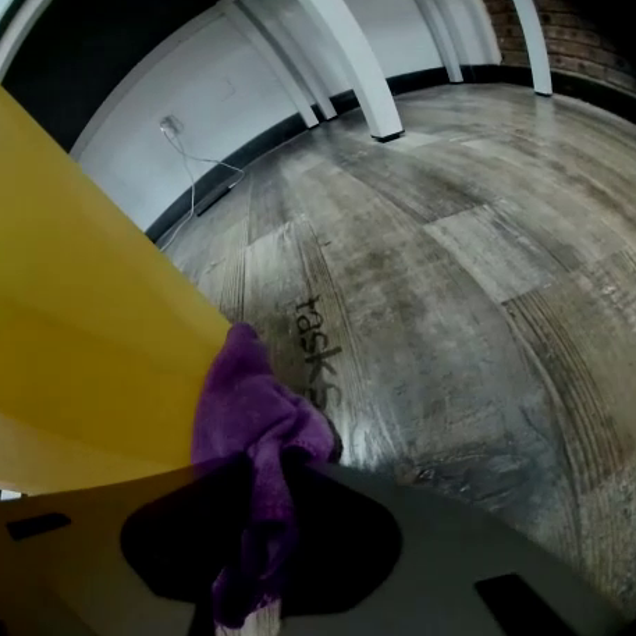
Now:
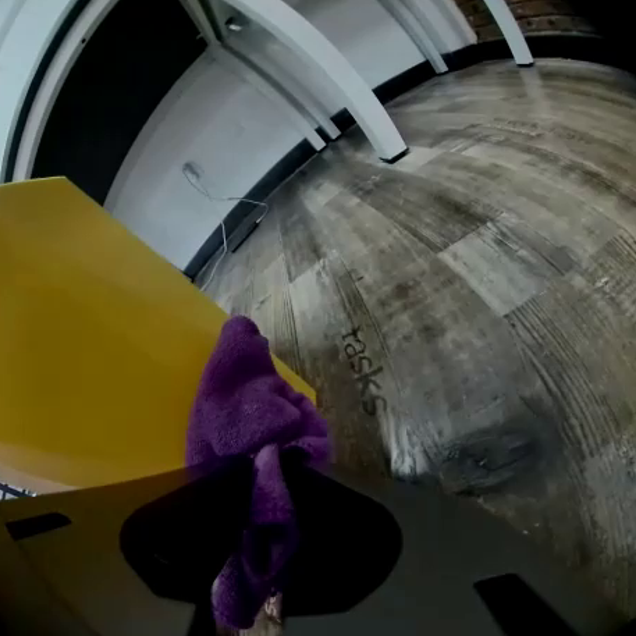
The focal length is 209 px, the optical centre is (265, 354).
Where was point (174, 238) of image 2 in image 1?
[141, 197]
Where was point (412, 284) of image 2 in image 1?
[390, 254]
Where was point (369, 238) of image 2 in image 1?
[345, 204]
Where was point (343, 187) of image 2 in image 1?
[326, 158]
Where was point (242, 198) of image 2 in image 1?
[220, 161]
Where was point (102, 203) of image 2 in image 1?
[69, 149]
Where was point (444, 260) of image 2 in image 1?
[431, 233]
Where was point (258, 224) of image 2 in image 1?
[230, 189]
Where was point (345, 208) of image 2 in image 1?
[325, 176]
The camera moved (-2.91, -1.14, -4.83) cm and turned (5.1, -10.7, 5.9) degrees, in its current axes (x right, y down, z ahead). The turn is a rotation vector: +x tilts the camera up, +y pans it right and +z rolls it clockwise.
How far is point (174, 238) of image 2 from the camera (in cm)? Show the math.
Match in image 1: (141, 197)
Lens distortion: too large to triangulate
Depth by eye ≈ 112.4 cm
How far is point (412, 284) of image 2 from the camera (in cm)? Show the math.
Match in image 1: (390, 254)
Lens distortion: too large to triangulate
Depth by eye ≈ 19.1 cm
